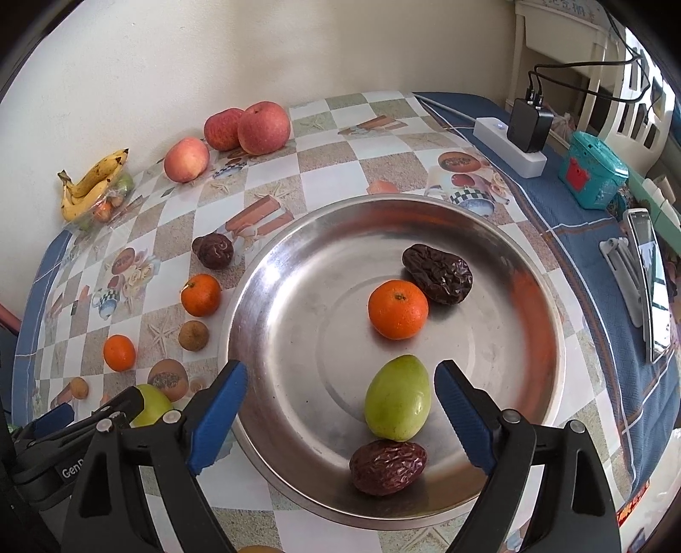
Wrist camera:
Q: Rotate the picture so its left edge becomes the top. Is the charger now above or below the orange at (x=398, y=309)?
A: below
Q: To slide the charger toward the centre of the photo, which side of it should you push on, left or right?
A: right
Q: If you slide a sheet of paper up over the printed photo from its bottom edge, which of the charger or the orange at (x=398, y=309) gets hidden first?
A: the orange
Q: If the camera fired its flash, would the green fruit at (x=398, y=397) catch more of that light than the charger?
A: yes
